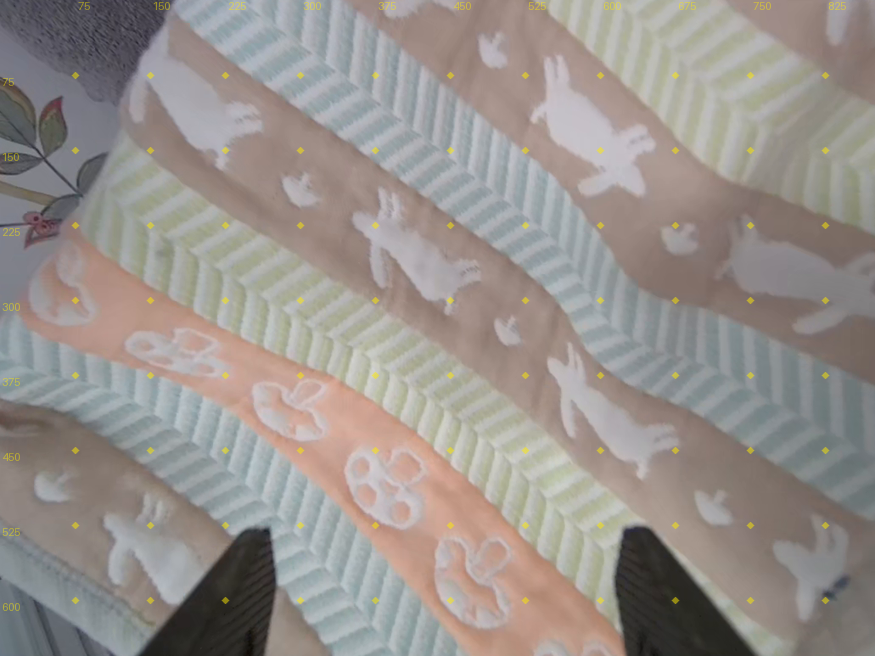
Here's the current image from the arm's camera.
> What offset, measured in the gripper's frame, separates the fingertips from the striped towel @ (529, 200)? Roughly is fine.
0.02 m to the right, 0.02 m up, 0.10 m forward
